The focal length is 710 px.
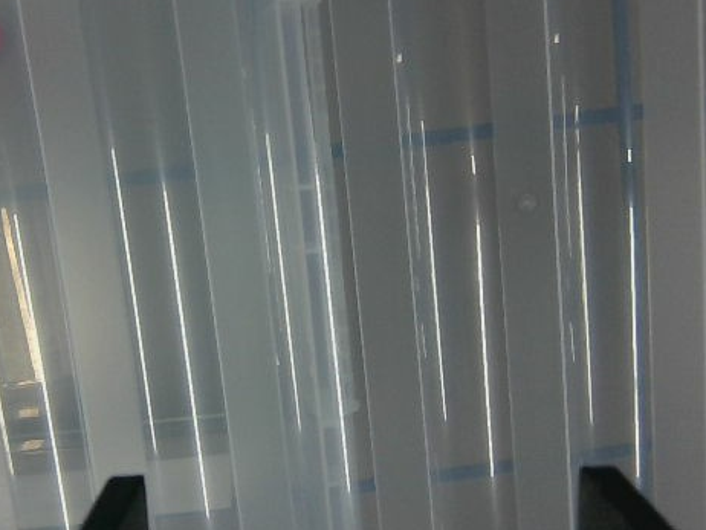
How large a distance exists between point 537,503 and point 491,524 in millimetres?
37

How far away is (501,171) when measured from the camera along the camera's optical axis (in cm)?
48.0

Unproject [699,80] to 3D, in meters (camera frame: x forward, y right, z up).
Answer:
(0.479, 0.231, 0.124)

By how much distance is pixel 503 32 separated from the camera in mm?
461

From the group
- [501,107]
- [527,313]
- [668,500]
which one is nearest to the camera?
[501,107]

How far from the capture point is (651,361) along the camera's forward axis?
20.38 inches

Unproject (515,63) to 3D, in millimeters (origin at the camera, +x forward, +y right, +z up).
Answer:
(466, 107, 133)

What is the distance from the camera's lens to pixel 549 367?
51.2 centimetres

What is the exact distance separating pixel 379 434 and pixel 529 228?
0.179m

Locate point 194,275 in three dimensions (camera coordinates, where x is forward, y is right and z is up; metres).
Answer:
(0.468, -0.106, -0.007)

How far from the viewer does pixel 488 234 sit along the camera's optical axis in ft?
1.601

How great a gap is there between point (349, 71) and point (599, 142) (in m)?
0.176

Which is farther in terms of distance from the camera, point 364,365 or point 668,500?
point 668,500

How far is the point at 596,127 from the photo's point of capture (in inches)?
18.88

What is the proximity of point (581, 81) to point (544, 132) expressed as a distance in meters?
0.040

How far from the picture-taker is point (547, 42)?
18.31 inches

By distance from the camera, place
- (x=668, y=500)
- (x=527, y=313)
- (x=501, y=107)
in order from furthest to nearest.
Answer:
(x=668, y=500)
(x=527, y=313)
(x=501, y=107)

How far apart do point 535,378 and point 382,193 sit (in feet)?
0.564

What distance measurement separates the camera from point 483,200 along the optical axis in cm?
48.3

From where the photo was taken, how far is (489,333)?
0.503 meters

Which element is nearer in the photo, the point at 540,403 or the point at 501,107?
the point at 501,107

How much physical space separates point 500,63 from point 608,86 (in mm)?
75

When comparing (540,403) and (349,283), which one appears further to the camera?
(540,403)
